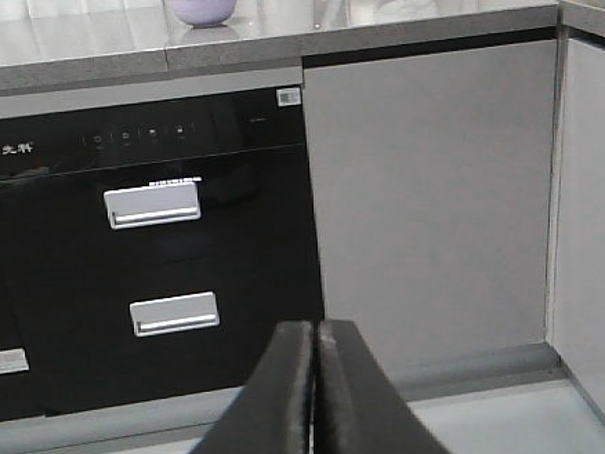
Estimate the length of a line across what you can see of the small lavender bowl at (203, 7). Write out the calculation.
Physical size ≈ 11.5 cm
Endpoints: (174, 11), (234, 4)
Size in the image = √((234 - 174)² + (11 - 4)²) = 60 px
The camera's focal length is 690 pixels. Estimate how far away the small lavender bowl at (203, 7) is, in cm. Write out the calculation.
Distance from the camera = focal length · physical size / size in the image = 690 · 11.5 / 60 = 132.2 cm
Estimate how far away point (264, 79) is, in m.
1.175
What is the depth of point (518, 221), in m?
1.364
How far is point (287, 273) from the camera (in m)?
1.336
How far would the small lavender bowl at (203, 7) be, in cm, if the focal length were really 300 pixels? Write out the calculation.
Distance from the camera = focal length · physical size / size in the image = 300 · 11.5 / 60 = 57.5 cm
